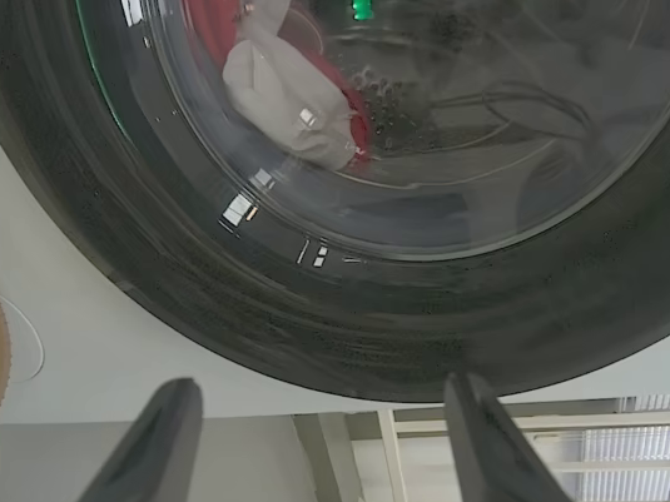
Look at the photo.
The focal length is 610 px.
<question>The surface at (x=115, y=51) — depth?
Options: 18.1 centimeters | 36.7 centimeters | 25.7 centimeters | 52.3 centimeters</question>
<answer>36.7 centimeters</answer>
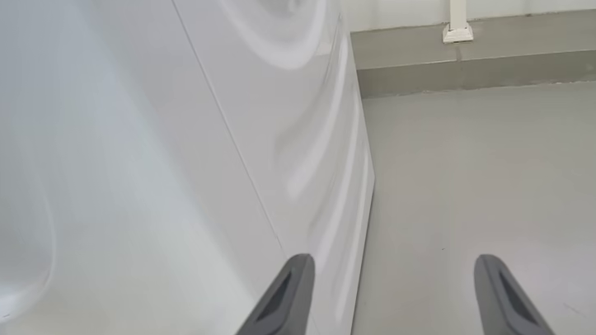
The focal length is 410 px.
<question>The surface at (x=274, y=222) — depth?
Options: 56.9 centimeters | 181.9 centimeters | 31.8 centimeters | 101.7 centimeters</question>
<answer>31.8 centimeters</answer>
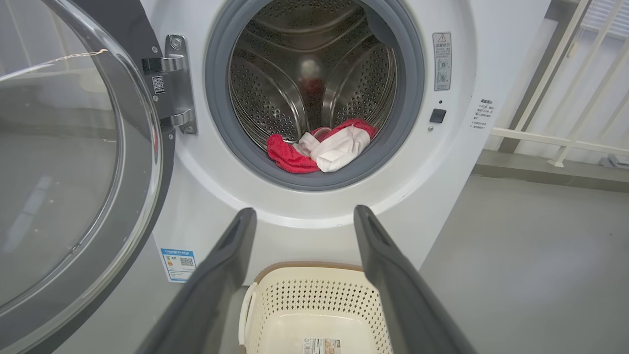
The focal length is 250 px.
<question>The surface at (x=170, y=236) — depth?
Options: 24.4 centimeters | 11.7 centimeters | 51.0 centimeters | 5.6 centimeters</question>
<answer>51.0 centimeters</answer>
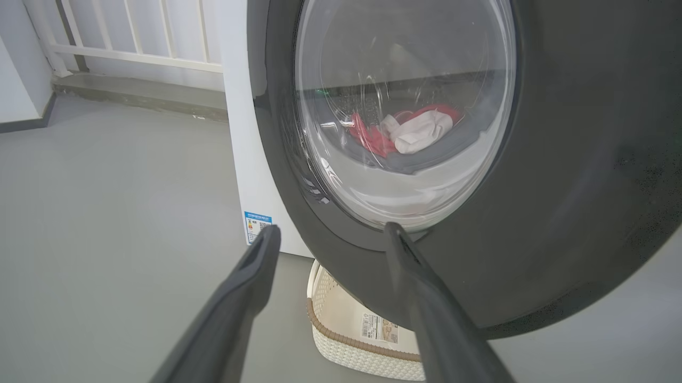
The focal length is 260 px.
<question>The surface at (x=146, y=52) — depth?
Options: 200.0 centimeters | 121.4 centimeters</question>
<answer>121.4 centimeters</answer>
